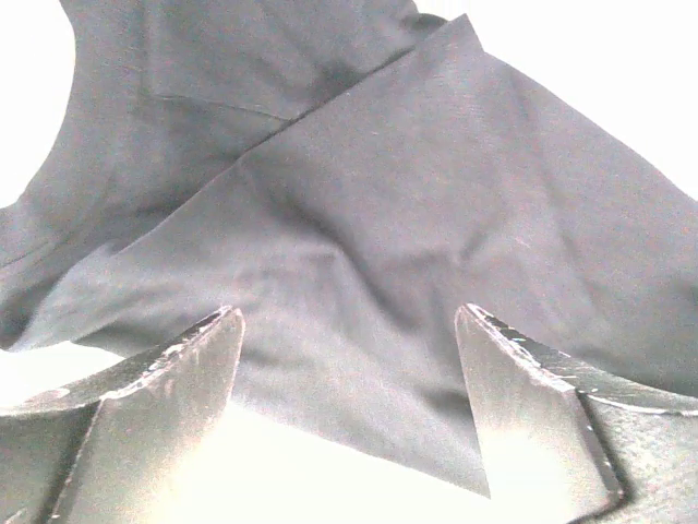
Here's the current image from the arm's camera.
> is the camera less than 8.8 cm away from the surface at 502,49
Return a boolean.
False
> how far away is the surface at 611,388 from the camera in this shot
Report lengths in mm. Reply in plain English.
The range from the camera to the surface at 611,388 is 76 mm.
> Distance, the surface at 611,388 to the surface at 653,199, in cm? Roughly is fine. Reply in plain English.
Taking depth into account, the surface at 611,388 and the surface at 653,199 are 17 cm apart.
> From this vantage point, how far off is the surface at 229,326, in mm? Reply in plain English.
In camera coordinates, the surface at 229,326 has a depth of 133 mm.
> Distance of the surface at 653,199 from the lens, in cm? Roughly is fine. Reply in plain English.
In camera coordinates, the surface at 653,199 has a depth of 20 cm.
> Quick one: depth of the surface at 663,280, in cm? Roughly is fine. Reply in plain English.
Along the camera's viewing axis, the surface at 663,280 is 22 cm out.
